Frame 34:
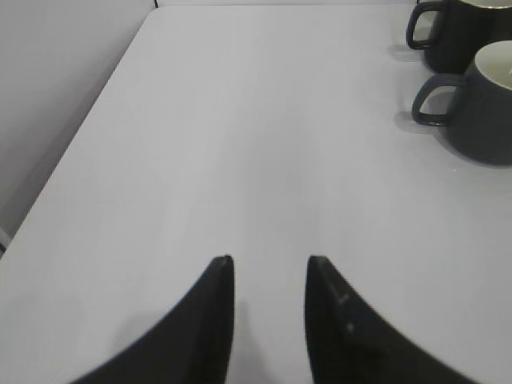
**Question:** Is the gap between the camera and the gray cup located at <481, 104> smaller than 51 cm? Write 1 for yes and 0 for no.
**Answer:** 1

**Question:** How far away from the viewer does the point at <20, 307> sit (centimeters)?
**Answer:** 32 cm

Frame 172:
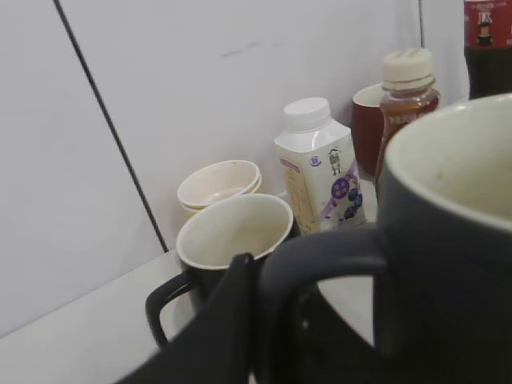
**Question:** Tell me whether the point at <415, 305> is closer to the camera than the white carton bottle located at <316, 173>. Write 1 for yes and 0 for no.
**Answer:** 1

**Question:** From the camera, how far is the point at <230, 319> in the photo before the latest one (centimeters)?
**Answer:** 11 cm

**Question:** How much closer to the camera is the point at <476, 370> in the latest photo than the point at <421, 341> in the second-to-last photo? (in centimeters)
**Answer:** 21 cm

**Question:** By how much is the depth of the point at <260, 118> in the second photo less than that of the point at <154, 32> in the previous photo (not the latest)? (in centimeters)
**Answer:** 15 cm

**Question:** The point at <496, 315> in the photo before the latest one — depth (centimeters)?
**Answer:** 29 cm

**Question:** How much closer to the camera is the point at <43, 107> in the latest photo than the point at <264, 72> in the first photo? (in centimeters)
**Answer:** 18 cm

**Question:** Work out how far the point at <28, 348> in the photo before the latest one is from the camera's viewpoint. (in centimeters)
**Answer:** 29 cm

